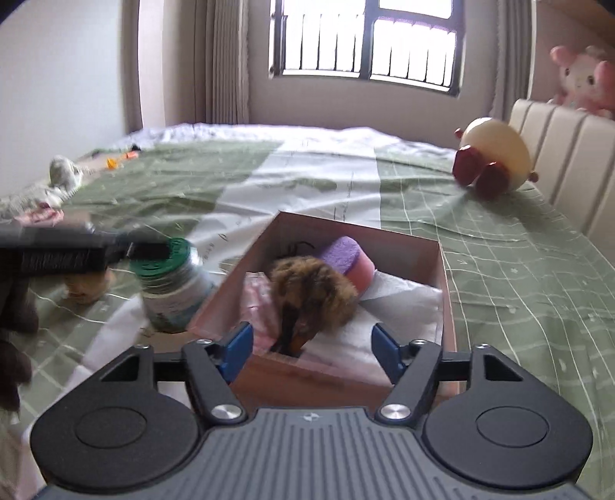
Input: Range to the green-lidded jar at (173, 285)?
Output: 23.7 centimeters
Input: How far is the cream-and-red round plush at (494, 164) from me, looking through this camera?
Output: 55.6 centimeters
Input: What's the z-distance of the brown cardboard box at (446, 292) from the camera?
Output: 23.6 centimeters
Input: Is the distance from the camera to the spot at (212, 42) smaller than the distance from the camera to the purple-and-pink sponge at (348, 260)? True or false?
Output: false
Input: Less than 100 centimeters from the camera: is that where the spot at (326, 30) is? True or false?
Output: false
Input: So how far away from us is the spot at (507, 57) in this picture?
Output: 116.2 centimeters
